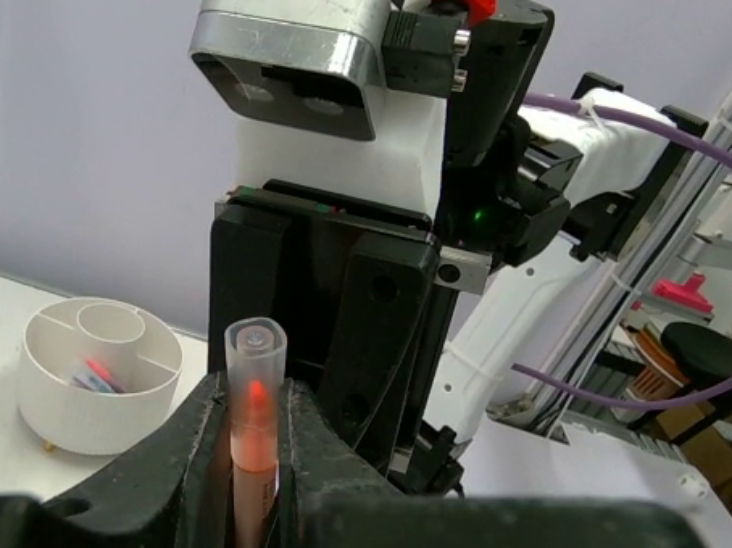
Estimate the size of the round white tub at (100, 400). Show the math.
Actual span ≈ 14.6 cm
Edge pixels: (84, 455), (110, 301)
Span in pixels = √((110 - 84)² + (455 - 301)²) = 156 px
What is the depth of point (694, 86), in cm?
69.0
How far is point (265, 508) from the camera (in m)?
0.150
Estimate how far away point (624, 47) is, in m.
0.676
